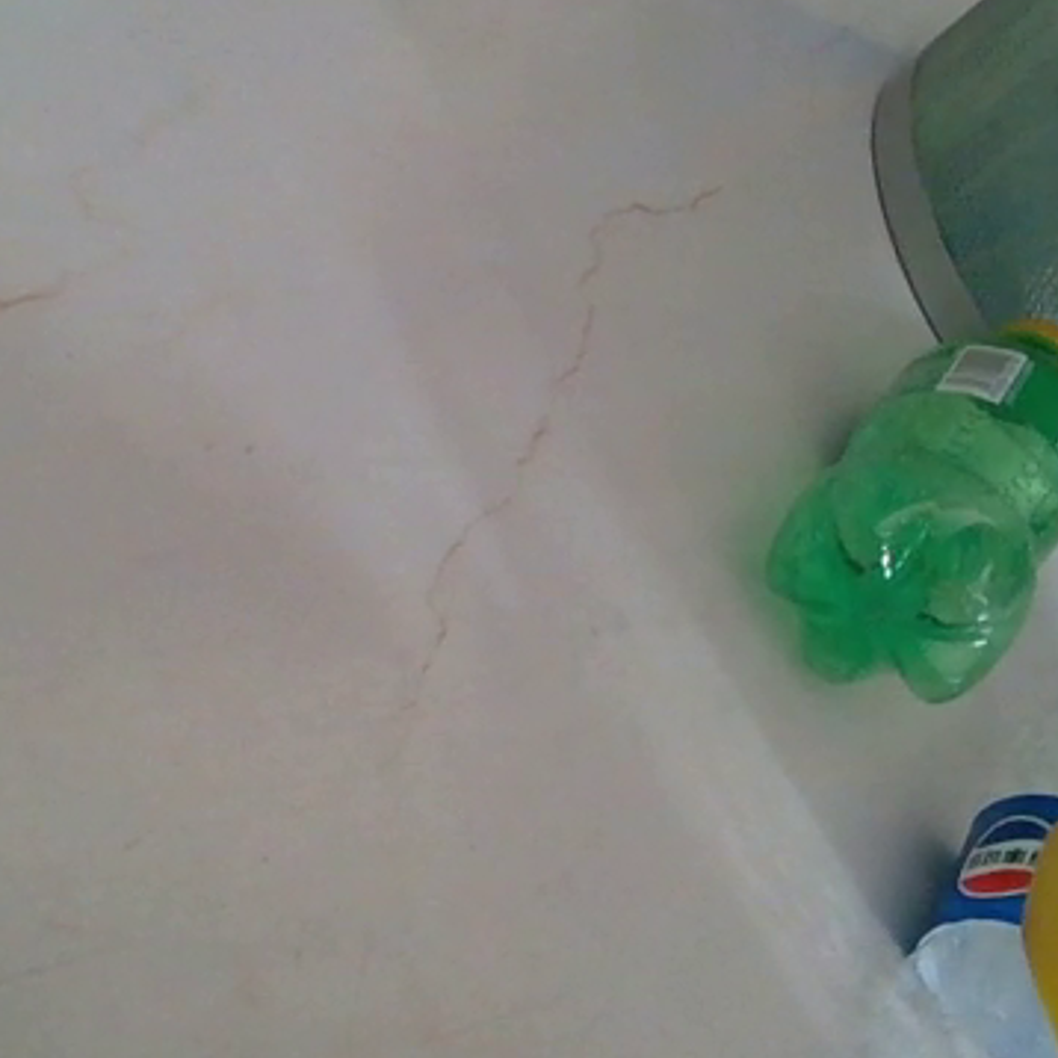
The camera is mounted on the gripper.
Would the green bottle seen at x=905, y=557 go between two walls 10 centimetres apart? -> yes
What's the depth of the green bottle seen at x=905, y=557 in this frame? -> 27.5 centimetres
